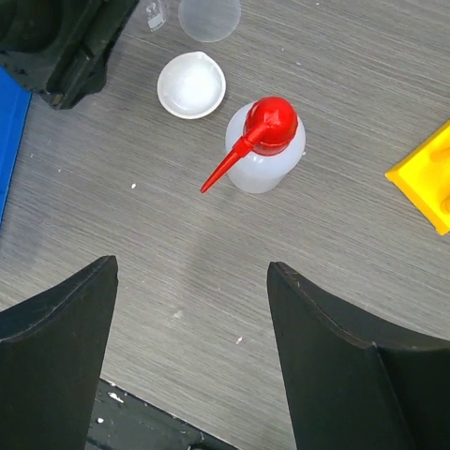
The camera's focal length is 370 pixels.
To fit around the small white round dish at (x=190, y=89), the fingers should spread six centimetres.
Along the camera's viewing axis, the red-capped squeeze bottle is twenty-two centimetres out.
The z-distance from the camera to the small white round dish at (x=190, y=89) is thirty-six centimetres.
